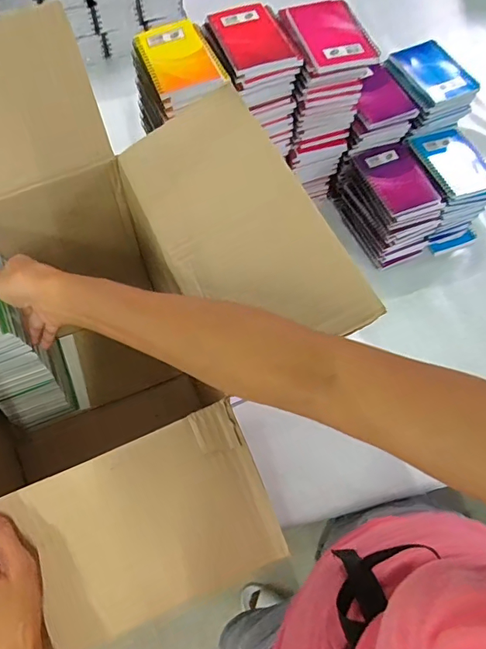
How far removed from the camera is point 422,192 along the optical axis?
2.427ft

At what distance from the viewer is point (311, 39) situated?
2.088 feet

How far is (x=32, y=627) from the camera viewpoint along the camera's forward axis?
0.951 ft

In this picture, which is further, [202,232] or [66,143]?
[66,143]

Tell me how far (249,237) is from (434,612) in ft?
0.997

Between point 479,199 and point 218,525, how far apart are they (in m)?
0.671

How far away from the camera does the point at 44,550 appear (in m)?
0.326

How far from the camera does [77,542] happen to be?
333 millimetres

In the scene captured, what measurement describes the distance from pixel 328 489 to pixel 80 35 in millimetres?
1106

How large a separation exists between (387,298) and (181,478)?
53.7cm

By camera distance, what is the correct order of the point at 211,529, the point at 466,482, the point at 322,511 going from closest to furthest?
the point at 466,482 → the point at 211,529 → the point at 322,511

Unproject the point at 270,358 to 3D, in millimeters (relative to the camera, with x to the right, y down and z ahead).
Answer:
(18, 24, 306)

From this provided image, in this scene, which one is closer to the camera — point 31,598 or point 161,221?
point 31,598

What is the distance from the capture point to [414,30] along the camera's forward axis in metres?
1.146

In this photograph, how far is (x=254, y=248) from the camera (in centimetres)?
40.4

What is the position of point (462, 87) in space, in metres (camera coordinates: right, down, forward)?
(0.339, -0.367, 0.751)

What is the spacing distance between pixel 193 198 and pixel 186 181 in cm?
2.3

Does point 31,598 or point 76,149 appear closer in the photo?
point 31,598

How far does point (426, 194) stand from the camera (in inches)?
29.06

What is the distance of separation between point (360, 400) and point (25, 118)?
42.6 centimetres

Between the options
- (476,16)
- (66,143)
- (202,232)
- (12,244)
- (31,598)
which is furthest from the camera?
(476,16)

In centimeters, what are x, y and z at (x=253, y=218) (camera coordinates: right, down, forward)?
(0.8, -9.5, 41.2)

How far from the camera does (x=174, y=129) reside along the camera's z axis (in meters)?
0.476
